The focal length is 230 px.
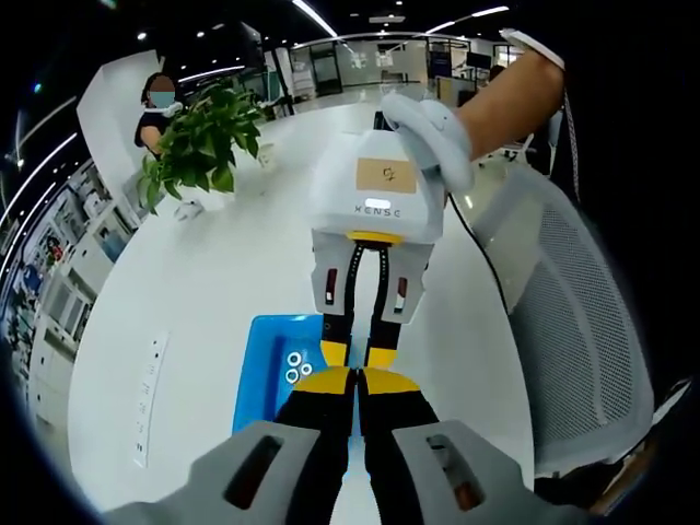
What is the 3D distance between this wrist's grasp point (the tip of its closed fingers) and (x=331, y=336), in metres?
0.057

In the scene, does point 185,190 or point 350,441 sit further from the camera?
point 185,190

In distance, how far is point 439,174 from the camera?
0.343ft

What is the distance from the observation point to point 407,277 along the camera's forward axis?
16.1cm

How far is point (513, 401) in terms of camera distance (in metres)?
0.192

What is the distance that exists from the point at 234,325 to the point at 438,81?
18.785 feet

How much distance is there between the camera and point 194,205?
57.6cm

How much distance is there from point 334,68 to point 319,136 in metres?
5.217

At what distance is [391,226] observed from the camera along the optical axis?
97mm

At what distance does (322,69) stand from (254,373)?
242.71 inches

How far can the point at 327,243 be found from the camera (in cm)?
16.0

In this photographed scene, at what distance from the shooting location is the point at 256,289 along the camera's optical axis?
0.366 m

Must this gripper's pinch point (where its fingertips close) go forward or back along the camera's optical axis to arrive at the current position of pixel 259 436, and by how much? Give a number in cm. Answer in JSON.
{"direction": "back", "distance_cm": 6.9}

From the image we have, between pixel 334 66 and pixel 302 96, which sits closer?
pixel 334 66

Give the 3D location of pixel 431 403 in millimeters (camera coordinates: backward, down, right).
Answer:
(-219, 160, 88)

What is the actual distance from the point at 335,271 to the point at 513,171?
0.340m

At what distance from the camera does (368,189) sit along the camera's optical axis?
0.305 feet

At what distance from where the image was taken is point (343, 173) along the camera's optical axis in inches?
3.74

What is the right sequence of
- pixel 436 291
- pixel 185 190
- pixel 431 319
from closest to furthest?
pixel 431 319 → pixel 436 291 → pixel 185 190

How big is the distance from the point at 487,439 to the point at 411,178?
11.02 inches

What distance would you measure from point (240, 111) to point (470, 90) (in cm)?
504.7

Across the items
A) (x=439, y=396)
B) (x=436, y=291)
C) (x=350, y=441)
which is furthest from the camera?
(x=436, y=291)

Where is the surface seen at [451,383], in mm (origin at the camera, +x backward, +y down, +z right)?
(-230, 142, 114)

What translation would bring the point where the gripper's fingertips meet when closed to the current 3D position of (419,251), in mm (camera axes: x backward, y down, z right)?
(-39, -67, 41)

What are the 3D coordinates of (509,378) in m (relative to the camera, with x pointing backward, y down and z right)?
(-0.213, 0.144, 0.192)

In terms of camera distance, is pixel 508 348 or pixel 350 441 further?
pixel 508 348

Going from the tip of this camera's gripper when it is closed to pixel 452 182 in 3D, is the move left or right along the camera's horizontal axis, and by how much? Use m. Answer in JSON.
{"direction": "right", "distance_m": 0.044}
